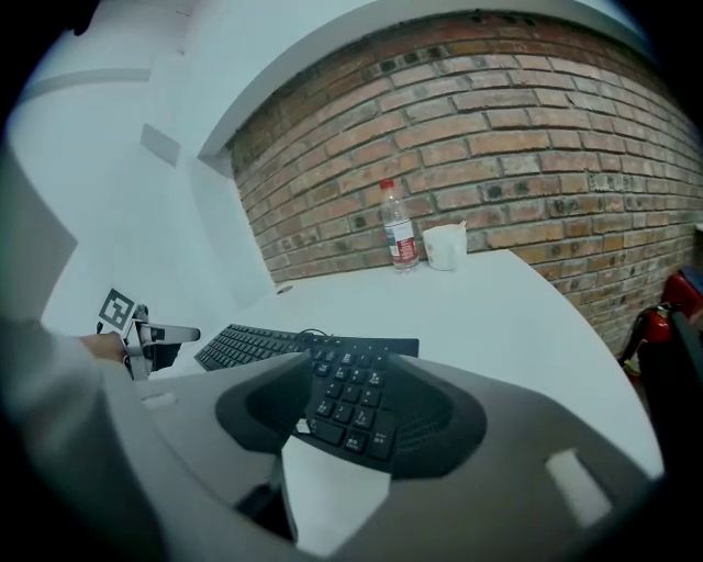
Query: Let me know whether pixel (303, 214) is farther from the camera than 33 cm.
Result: Yes.
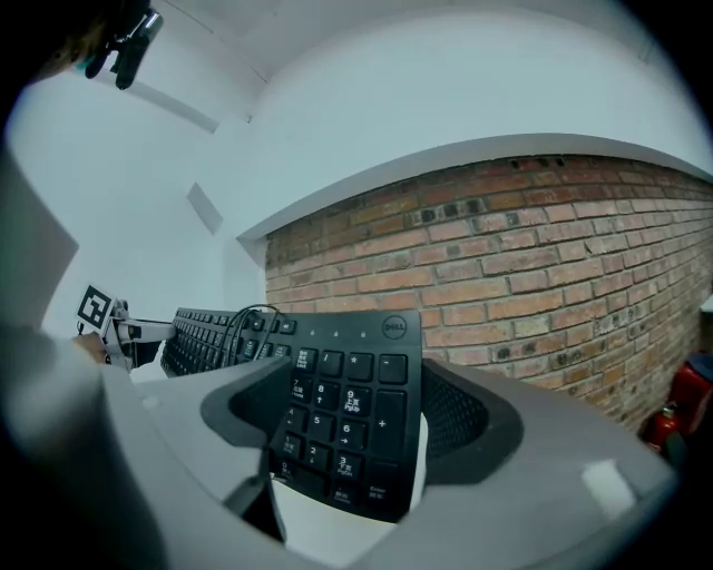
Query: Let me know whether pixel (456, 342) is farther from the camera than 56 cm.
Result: No.
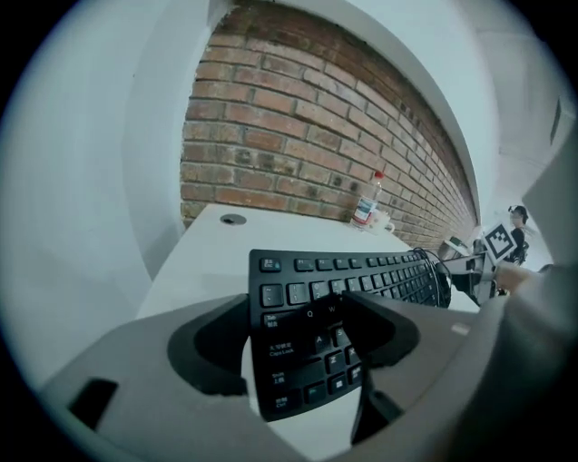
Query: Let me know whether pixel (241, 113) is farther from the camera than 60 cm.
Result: No.
